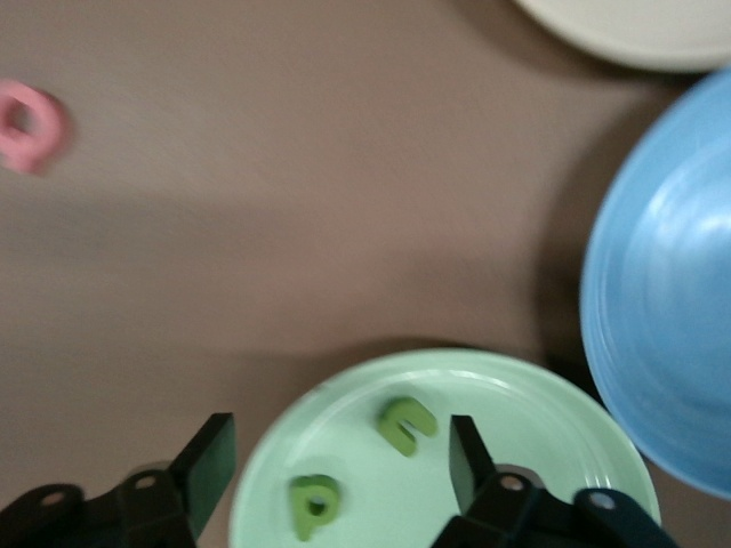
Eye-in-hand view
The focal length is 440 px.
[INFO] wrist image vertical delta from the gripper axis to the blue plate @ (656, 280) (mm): up: 58
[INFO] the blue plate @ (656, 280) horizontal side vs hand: right
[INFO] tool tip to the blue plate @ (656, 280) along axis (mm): 38
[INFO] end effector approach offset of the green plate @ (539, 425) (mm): 45
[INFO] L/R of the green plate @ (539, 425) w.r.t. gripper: right
